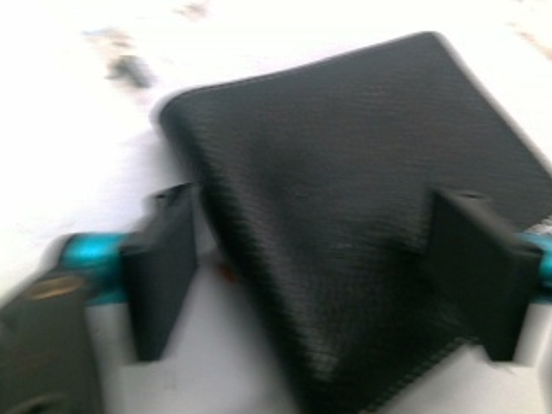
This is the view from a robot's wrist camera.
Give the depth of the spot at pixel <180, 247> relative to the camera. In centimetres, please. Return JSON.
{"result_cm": 8.0}

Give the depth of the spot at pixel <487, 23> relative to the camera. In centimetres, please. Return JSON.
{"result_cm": 18.5}

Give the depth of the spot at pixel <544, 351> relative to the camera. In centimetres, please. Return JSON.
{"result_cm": 10.1}

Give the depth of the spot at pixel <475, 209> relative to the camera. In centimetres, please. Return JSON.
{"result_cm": 7.9}

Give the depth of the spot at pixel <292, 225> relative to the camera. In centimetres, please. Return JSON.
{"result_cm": 9.9}

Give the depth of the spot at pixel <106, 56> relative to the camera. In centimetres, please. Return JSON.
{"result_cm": 13.3}

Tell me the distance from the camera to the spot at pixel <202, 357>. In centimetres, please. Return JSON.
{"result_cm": 9.4}

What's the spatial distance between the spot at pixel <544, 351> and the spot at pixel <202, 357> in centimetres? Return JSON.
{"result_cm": 9.2}

